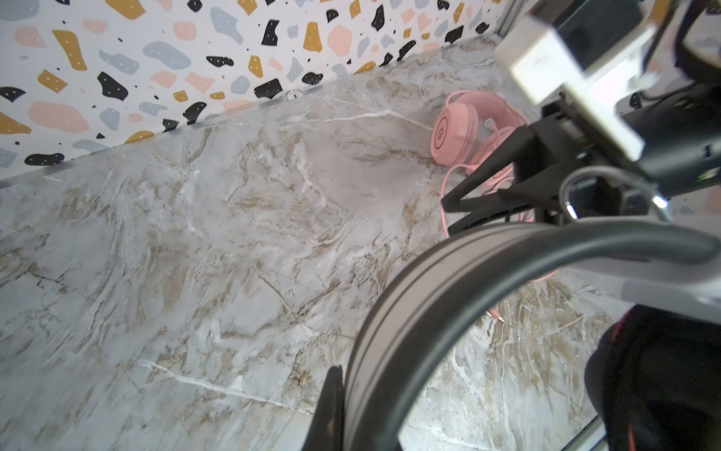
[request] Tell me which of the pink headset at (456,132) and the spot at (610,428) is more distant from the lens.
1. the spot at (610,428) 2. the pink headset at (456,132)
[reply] 2.
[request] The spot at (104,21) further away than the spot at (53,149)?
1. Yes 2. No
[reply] 2.
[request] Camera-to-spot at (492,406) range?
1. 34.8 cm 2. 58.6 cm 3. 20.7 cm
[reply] 1.
